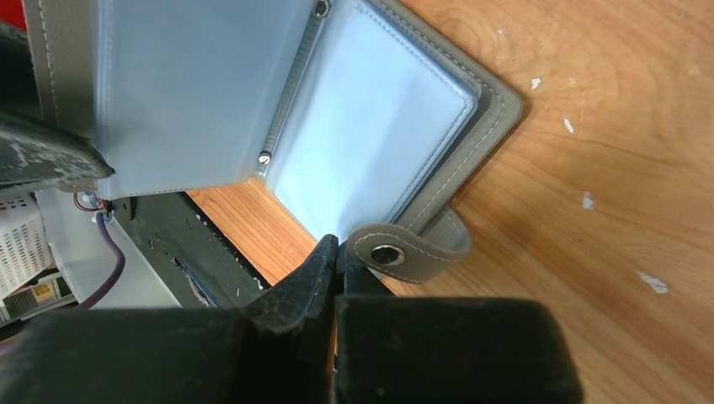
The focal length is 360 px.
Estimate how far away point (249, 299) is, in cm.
24.4
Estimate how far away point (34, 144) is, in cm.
9.9
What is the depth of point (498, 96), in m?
0.098
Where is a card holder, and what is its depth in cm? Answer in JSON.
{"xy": [221, 96], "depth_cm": 12.8}
